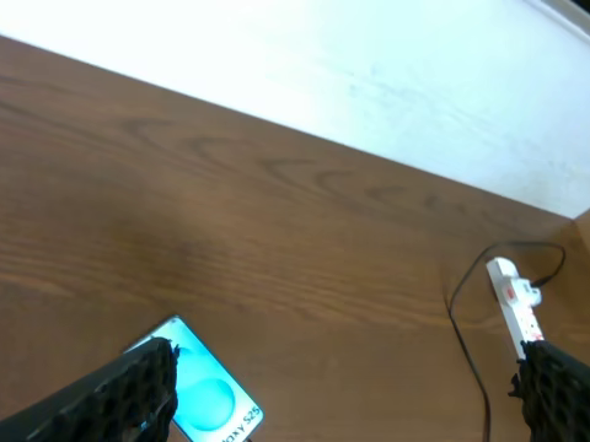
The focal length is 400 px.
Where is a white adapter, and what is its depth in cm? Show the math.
Location: (518, 295)
Endpoints: (503, 310), (540, 297)
Span in pixels = sqrt((540 - 503)^2 + (310 - 297)^2) = 39 px
Actual span ≈ 6.7 cm
Distance = focal length * actual span / span in pixels = 400 * 6.7 / 39 = 68.7 cm
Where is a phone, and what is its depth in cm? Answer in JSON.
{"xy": [219, 415], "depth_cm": 39.6}
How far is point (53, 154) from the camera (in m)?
0.463
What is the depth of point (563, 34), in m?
0.623
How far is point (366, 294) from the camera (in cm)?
58.7
